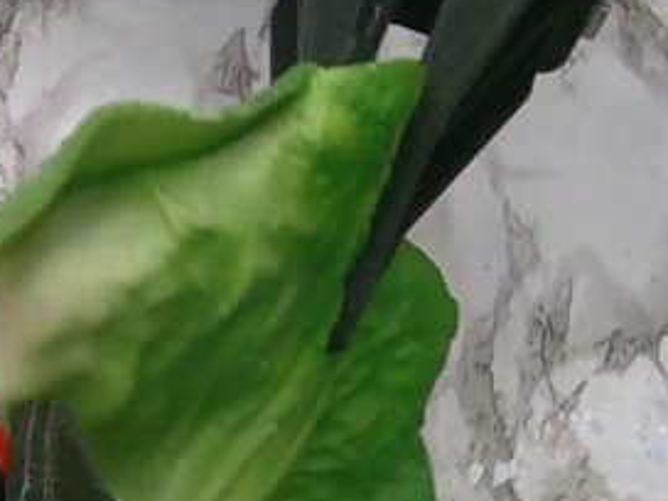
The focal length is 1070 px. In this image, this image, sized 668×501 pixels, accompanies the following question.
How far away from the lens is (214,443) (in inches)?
6.89

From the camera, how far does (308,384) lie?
188 mm

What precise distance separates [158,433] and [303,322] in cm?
3.2

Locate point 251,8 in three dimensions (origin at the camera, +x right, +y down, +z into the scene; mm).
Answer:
(-41, -115, 518)

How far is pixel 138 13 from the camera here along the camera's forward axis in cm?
51.4

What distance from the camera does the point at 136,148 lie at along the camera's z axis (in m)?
0.155

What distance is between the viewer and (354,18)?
183 mm

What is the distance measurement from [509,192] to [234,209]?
0.326 metres

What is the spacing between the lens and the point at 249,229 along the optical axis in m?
0.161

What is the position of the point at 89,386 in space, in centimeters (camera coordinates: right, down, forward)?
(-3.5, 2.0, 15.2)

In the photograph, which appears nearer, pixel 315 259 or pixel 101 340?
pixel 101 340

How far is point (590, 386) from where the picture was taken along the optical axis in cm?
43.3

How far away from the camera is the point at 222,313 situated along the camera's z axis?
0.535 ft

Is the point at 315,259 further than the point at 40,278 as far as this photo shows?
Yes

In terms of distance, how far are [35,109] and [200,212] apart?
35.2cm

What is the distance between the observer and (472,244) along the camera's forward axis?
46.1 cm

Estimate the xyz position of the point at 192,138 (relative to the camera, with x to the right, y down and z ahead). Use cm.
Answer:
(-2.1, -1.7, 15.9)

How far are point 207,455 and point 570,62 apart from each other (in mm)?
375

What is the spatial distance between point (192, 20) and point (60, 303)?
0.385 m
